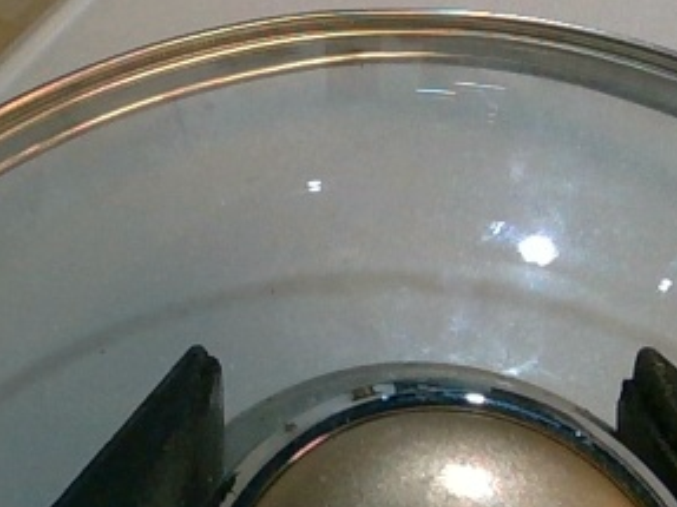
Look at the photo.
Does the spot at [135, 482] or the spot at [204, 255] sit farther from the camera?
The spot at [204, 255]
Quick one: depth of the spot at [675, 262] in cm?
16.7cm
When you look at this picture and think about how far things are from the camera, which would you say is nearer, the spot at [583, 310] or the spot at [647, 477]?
The spot at [647, 477]
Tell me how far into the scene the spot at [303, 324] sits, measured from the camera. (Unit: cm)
17.5cm
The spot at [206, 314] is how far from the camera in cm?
17.5cm
